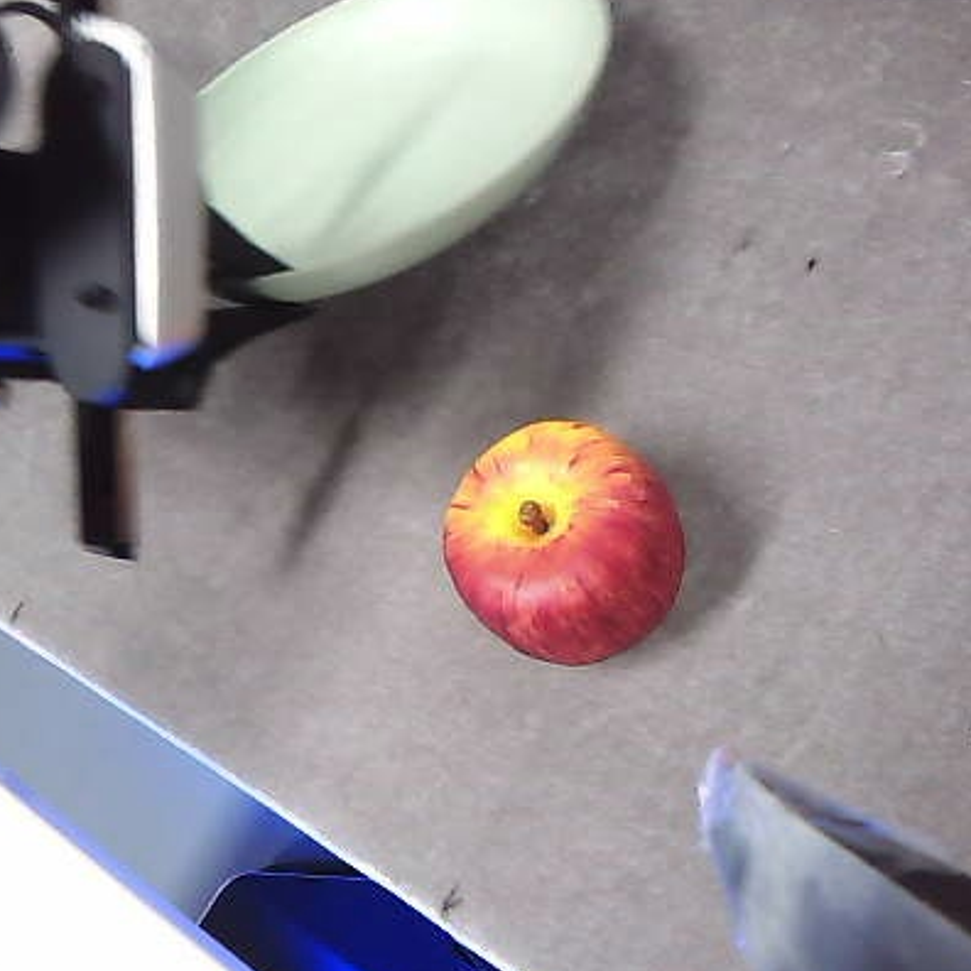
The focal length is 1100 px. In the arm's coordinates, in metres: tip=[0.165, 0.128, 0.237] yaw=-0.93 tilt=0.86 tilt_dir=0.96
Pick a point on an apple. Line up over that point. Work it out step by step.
Apple: at (565, 540)
Going straight down, the gripper lands at: (587, 962)
Error right in the image ≈ 0.013 m
Error up in the image ≈ 0.105 m
Image right, in the arm's axes = (cos(yaw), sin(yaw)) = (cos(-0.93), sin(-0.93)) = (0.598, -0.802)
Image up, in the arm's axes = (-sin(yaw), cos(yaw)) = (0.802, 0.598)
Move = error right × image right + error up × image up = 0.013 × (0.598, -0.802) + 0.105 × (0.802, 0.598) = (0.092, 0.052) m
Goal = tip + move = (0.165, 0.128) + (0.092, 0.052) = (0.257, 0.180) m
Distance to move = √(0.092² + 0.052²) = 0.106 m
Lined up already (within 0.02 m)? 0.106 ≥ 0.02, so no
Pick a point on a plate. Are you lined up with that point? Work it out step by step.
Plate: at (415, 116)
Going straight down, the gripper lands at: (587, 962)
Error right in the image ≈ -0.029 m
Error up in the image ≈ 0.290 m
Image right, in the arm's axes = (cos(yaw), sin(yaw)) = (cos(-0.93), sin(-0.93)) = (0.598, -0.802)
Image up, in the arm's axes = (-sin(yaw), cos(yaw)) = (0.802, 0.598)
Move = error right × image right + error up × image up = -0.029 × (0.598, -0.802) + 0.290 × (0.802, 0.598) = (0.215, 0.197) m
Goal = tip + move = (0.165, 0.128) + (0.215, 0.197) = (0.380, 0.325) m
Distance to move = √(0.215² + 0.197²) = 0.292 m
Lined up (within 0.02 m)? 0.292 ≥ 0.02, so no
